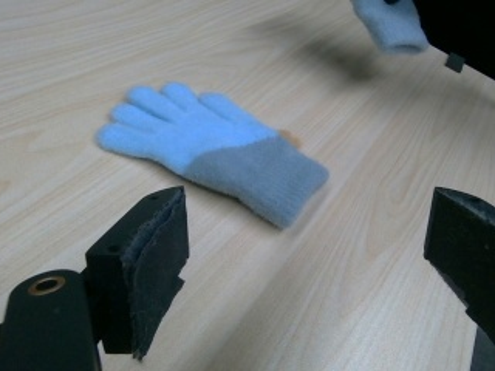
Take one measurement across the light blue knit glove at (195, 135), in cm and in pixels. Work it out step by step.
Physical size ≈ 13.1 cm
Endpoints: (122, 103), (314, 189)
Size in pixels = √((314 - 122)² + (189 - 103)²) = 210 px
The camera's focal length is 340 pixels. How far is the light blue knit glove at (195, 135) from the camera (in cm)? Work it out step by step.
Distance = focal length × physical size / size in pixels = 340 × 13.1 / 210 = 21.2 cm
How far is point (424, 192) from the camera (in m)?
0.244
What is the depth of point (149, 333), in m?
0.074
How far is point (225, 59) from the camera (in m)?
0.282
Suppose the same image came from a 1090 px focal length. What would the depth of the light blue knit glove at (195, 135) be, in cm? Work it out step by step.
Distance = focal length × physical size / size in pixels = 1090 × 13.1 / 210 = 68.0 cm
